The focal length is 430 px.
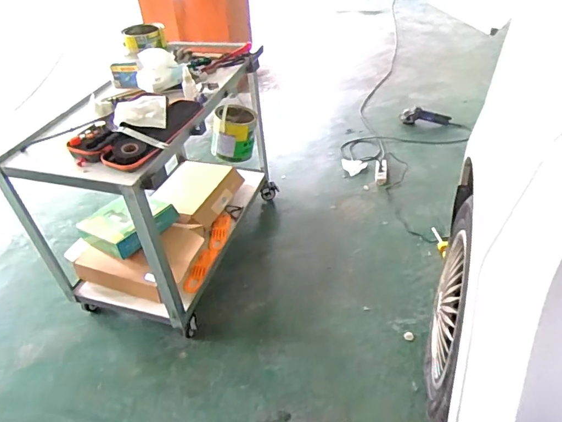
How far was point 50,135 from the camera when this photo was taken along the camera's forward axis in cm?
131.9

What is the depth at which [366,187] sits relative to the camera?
2.166 m

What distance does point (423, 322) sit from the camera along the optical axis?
1.527 m

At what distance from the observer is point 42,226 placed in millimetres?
1911

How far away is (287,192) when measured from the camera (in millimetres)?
2137

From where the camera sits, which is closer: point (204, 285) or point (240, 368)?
point (240, 368)

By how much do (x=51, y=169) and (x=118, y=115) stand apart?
0.247 m

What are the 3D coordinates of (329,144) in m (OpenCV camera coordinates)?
(0.276, -0.381, 2.482)

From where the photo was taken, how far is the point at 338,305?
5.487ft

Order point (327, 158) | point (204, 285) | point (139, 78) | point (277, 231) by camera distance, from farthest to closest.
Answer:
point (327, 158) > point (277, 231) > point (204, 285) > point (139, 78)

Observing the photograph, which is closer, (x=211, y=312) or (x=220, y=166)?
(x=211, y=312)

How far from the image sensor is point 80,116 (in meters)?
1.410

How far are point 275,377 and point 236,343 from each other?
0.207m

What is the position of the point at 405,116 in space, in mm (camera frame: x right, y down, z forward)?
(733, -553, 2543)

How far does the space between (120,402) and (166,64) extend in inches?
44.99

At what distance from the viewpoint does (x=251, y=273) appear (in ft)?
5.956

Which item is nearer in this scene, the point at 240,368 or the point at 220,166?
the point at 240,368

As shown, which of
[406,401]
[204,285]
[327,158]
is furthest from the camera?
[327,158]

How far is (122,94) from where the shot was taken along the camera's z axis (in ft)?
4.872

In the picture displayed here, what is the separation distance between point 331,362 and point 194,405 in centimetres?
48.0

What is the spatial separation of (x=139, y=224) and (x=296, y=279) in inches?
33.78

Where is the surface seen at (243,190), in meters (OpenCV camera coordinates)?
(-0.167, -0.093, 1.930)

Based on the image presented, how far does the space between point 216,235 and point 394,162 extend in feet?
3.299
